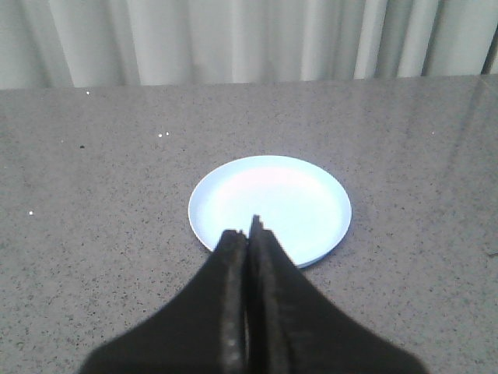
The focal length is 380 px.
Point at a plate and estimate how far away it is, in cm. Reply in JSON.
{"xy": [299, 202], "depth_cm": 46.5}
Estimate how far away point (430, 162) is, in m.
0.516
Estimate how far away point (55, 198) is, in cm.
48.3
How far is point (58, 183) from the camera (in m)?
0.507
